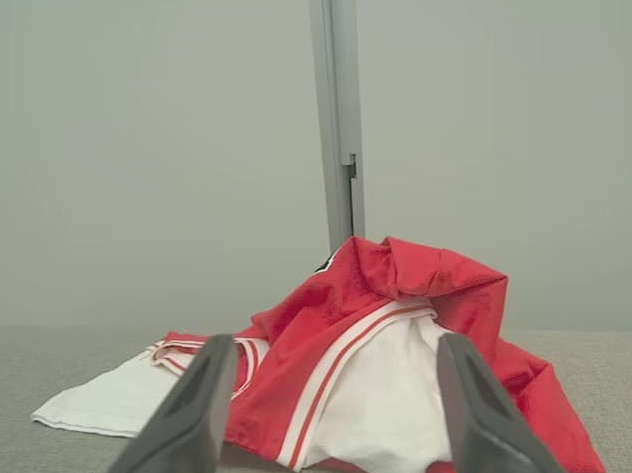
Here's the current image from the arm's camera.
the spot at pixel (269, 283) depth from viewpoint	83 centimeters.
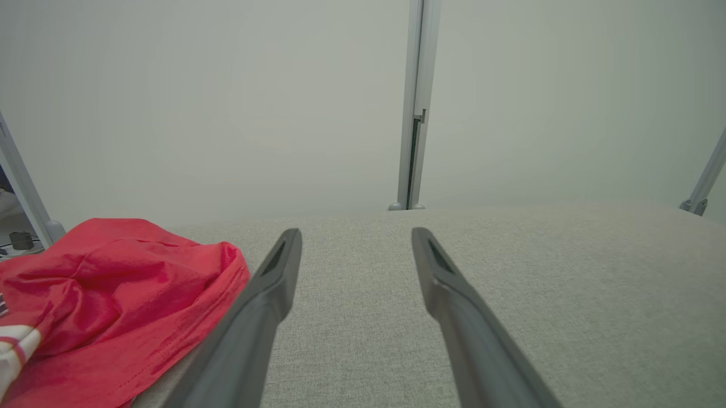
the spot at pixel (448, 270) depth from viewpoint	8 centimeters.
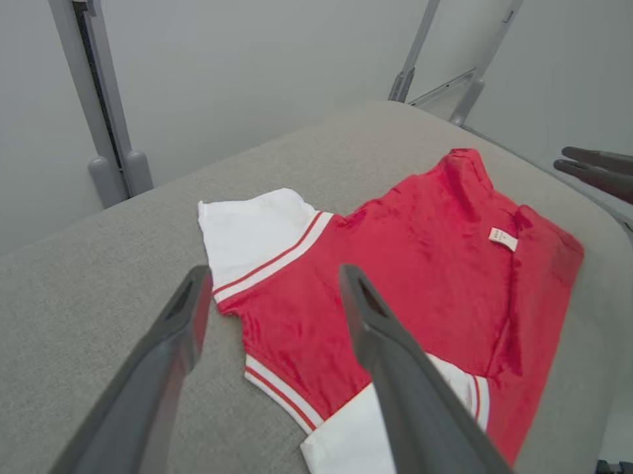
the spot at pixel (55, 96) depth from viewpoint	45 centimeters.
